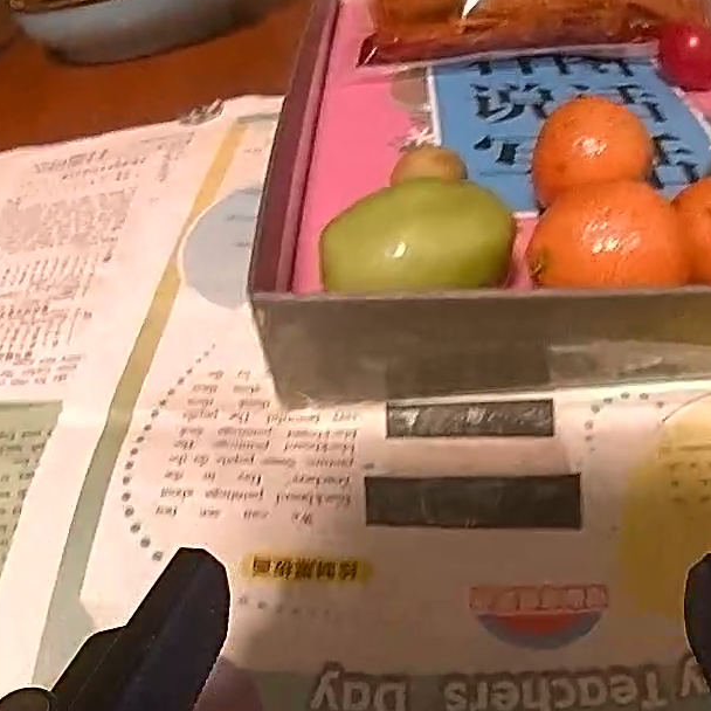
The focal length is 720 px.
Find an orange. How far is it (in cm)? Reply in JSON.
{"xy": [605, 232], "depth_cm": 17.2}
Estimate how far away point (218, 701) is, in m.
0.136
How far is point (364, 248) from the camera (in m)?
0.171
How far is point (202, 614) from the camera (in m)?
0.100
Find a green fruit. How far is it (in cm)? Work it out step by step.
Position in the image: (409, 237)
Edge pixels: (320, 237), (514, 232)
Size in pixels = √((514 − 320)² + (237 − 232)²) = 194 px
Physical size ≈ 4.9 cm
Distance from the camera = focal length × physical size / size in pixels = 720 × 4.9 / 194 = 18.2 cm
